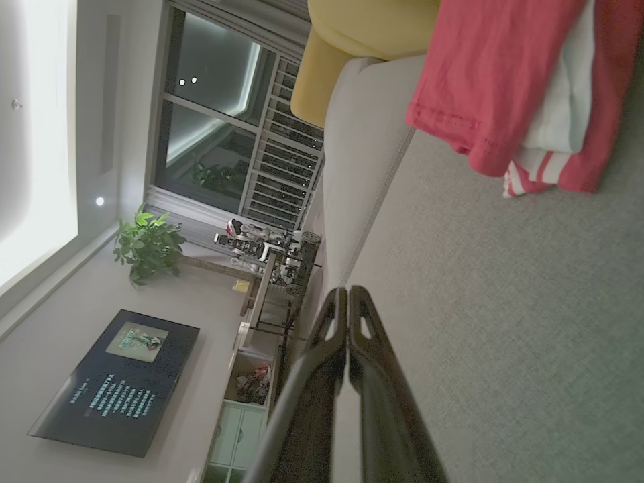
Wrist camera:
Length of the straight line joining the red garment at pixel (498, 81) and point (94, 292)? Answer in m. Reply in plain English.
Straight-line distance, the red garment at pixel (498, 81) to point (94, 292): 3.750 m.
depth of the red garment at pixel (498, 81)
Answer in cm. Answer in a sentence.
Relative to the camera, the red garment at pixel (498, 81) sits at a depth of 17.2 cm.
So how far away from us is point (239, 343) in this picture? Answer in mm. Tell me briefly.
From the lens, point (239, 343) is about 2631 mm away.
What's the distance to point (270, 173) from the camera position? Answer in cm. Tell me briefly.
The distance between the lens and point (270, 173) is 430.0 cm.
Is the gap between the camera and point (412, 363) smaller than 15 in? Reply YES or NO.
YES
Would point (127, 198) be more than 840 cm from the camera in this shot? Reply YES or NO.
NO
